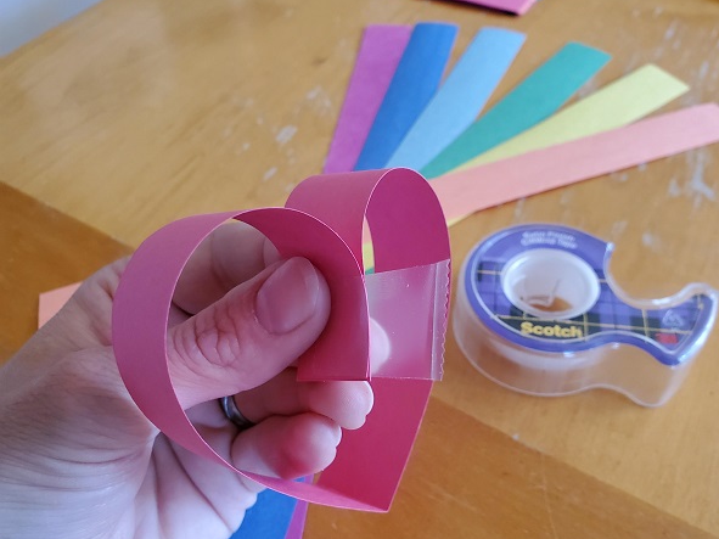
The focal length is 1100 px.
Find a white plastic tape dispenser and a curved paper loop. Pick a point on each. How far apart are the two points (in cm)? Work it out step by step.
White plastic tape dispenser: at (572, 319), depth ≈ 38.6 cm
Curved paper loop: at (342, 337), depth ≈ 33.0 cm
Difference across the image ≈ 7.8 cm
Depth difference = 38.6 - 33.0 = 5.6 cm
Distance = √(difference across the image² + depth difference²) = √(7.8² + 5.6²) = 9.6 cm
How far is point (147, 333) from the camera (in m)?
0.293
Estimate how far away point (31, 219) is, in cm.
43.7
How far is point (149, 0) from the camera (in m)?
0.548
